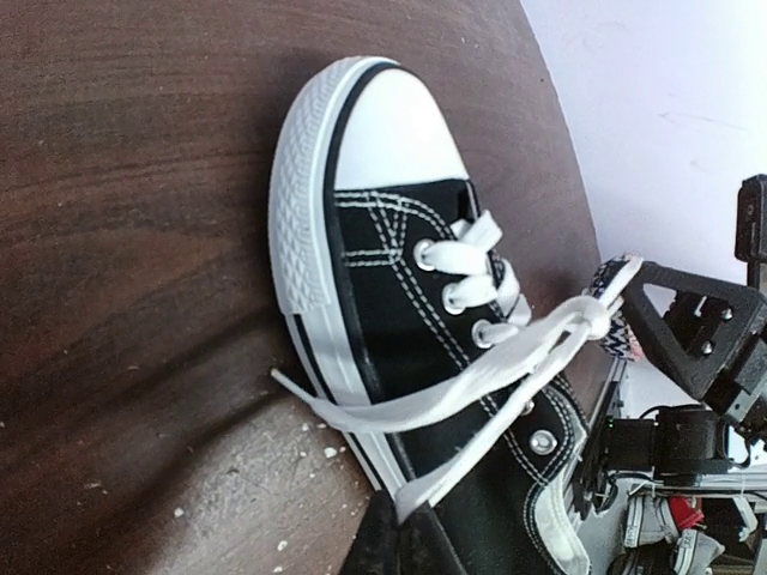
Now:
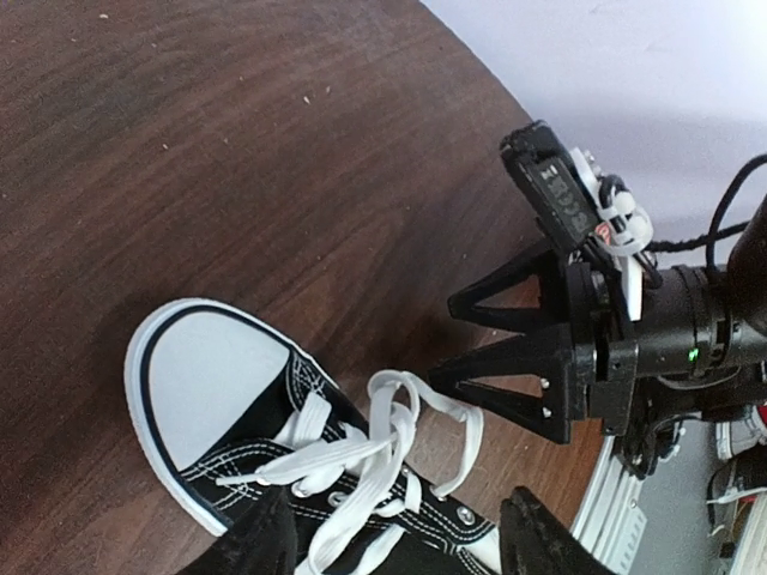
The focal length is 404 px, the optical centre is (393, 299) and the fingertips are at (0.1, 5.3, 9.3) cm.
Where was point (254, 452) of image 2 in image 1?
[431, 221]
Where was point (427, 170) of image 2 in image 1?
[520, 152]
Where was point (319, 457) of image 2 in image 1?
[483, 263]
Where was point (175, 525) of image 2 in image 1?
[222, 298]
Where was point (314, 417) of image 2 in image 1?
[487, 233]
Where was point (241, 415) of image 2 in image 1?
[426, 181]
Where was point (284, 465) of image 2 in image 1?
[451, 253]
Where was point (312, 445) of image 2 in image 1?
[480, 250]
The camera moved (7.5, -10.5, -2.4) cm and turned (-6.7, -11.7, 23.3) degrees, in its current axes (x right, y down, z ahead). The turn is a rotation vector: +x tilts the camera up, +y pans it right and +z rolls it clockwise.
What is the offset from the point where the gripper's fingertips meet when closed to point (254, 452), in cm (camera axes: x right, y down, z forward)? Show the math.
Match in image 1: (431, 221)
Lens distortion: large, but it has little effect on this depth
Corrected for the turn = (431, 221) rotated by (6.7, 11.7, -23.3) degrees = (471, 142)
Shift in y = 142 - 452 = -310 px
Pixels from centre = 142 - 299 = -157 px
Depth = (focal length * move down - pixels from centre * move ahead) / shift = (404 * (-10.5) - (-157) * (-2.4)) / (-310) = (-4242 - 376.8) / (-310) = -4618.8 / (-310) = 14.9 cm
Right of the camera ~ -5.6 cm
Down from the camera ~ 6.2 cm
Offset = (right, down, depth) - fingertips = (-5.6, 6.2, 14.9) - (0.1, 5.3, 9.3) = (-5.7, 0.9, 5.6) cm
Between the fingers? no
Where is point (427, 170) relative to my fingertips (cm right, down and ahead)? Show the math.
Match in image 1: (520, 152)
Lens distortion: too large to triangulate
Depth by eye ~ 29.7 cm
Right of the camera ~ 2.6 cm
Down from the camera ~ -9.8 cm
Offset = (right, down, depth) - fingertips = (2.6, -9.8, 29.7) - (0.1, 5.3, 9.3) = (2.5, -15.1, 20.4) cm
Between the fingers? no
